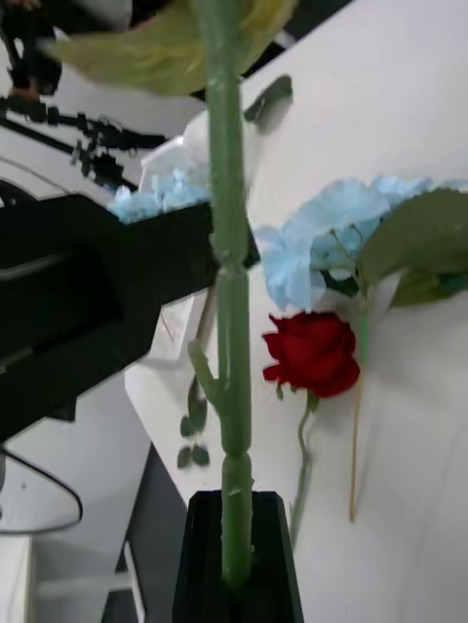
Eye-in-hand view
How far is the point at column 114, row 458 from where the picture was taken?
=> approximately 2.475 metres
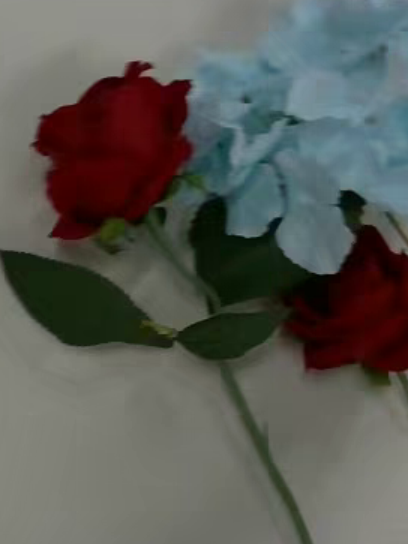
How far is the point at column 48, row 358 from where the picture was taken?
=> approximately 0.284 metres
